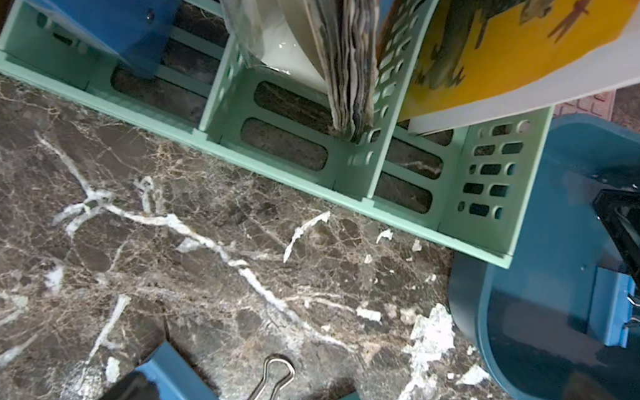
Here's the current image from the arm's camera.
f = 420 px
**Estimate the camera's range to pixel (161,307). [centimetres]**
Somewhere near 27.3 centimetres.

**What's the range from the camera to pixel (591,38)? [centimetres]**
That's 11.3 centimetres.

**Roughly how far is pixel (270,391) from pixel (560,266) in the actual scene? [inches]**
About 8.9 inches.

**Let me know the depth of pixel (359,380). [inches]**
I'd estimate 11.6 inches.

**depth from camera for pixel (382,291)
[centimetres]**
Roughly 29.4 centimetres from the viewpoint.

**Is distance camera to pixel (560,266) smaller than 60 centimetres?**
Yes

